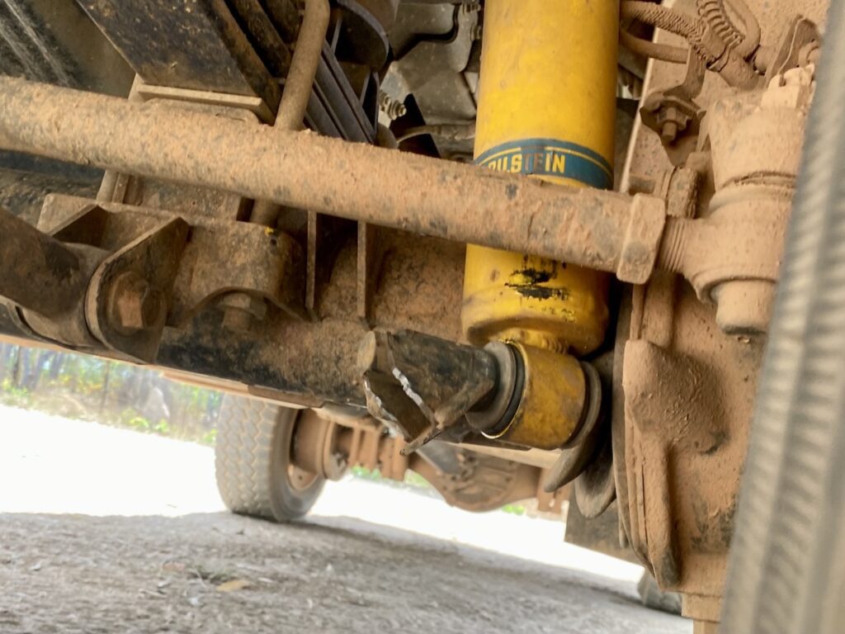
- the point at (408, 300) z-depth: 0.557 meters.
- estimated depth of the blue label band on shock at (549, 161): 0.484 meters.
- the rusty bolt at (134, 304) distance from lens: 0.468 meters.
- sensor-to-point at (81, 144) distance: 0.460 meters.
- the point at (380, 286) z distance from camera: 0.558 meters.
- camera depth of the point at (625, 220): 0.427 meters.
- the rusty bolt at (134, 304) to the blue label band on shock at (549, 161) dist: 0.195 meters.
